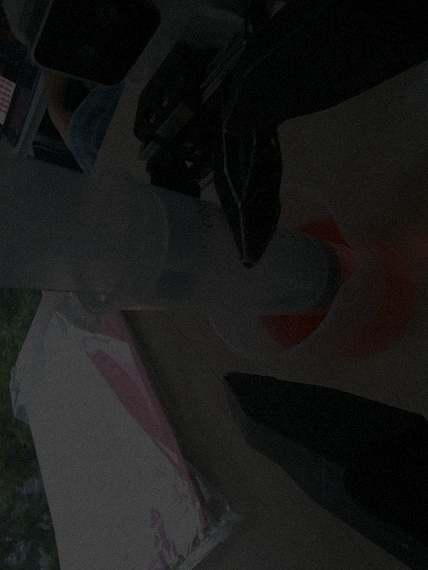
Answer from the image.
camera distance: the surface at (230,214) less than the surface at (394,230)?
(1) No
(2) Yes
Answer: (2)
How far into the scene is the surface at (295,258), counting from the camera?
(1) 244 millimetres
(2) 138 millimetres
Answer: (2)
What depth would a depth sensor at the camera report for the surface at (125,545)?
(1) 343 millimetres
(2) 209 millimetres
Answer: (1)
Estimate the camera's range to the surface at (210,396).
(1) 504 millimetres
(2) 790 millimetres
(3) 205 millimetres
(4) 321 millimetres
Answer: (4)
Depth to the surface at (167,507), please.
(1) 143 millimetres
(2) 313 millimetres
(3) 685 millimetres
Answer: (2)
